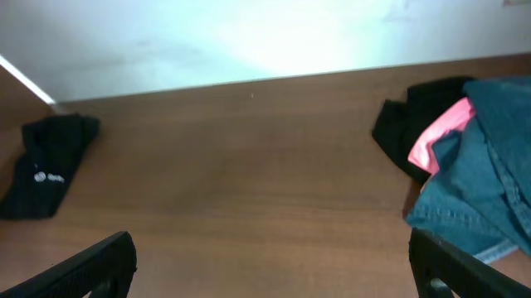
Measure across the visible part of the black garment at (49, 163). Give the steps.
Actual size ~ 28.5 cm
Endpoints: (33, 218), (64, 116)
Size in pixels = sqrt((64 - 33)**2 + (218 - 116)**2) = 107 px
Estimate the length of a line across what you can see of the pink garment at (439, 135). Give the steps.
Actual size ~ 16.1 cm
Endpoints: (419, 167), (465, 97)
Size in pixels = sqrt((465 - 419)**2 + (167 - 97)**2) = 84 px
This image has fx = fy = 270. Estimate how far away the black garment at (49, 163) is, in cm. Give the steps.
Depth = focal length * actual size / size in pixels = 270 * 28.5 / 107 = 71.9 cm
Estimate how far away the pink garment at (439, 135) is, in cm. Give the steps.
Depth = focal length * actual size / size in pixels = 270 * 16.1 / 84 = 51.8 cm
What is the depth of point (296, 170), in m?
0.59
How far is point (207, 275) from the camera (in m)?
0.50
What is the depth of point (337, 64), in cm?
73.3
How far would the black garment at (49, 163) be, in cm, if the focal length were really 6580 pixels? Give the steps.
Depth = focal length * actual size / size in pixels = 6580 * 28.5 / 107 = 1752.6 cm
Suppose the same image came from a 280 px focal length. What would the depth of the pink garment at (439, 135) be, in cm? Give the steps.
Depth = focal length * actual size / size in pixels = 280 * 16.1 / 84 = 53.7 cm
